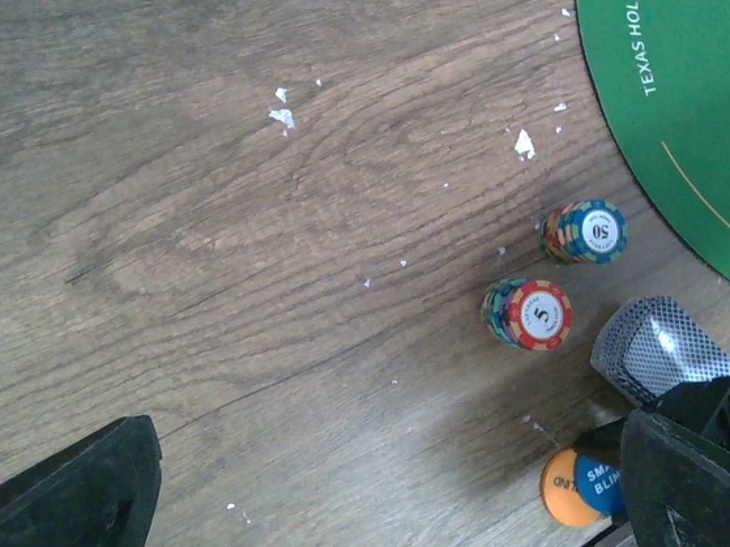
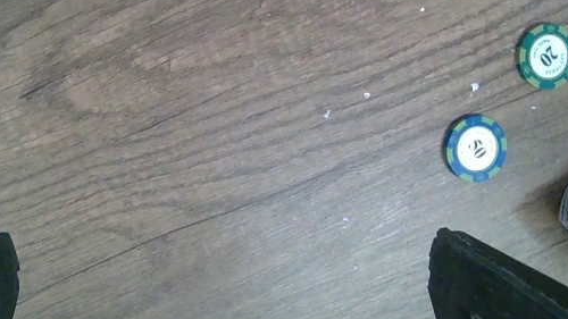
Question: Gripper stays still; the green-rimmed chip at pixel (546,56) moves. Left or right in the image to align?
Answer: left

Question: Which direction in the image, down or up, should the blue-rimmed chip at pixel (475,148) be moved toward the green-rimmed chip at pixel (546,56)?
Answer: up

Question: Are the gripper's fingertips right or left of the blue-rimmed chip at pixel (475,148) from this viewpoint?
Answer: left

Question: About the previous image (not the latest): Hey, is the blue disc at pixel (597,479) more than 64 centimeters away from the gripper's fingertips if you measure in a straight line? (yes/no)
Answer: No.

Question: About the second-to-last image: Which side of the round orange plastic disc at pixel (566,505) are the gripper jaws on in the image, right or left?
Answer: left

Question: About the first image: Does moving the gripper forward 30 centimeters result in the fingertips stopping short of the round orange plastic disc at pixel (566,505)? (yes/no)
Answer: No.

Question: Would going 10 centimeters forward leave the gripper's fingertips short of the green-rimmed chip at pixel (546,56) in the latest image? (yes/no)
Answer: Yes.

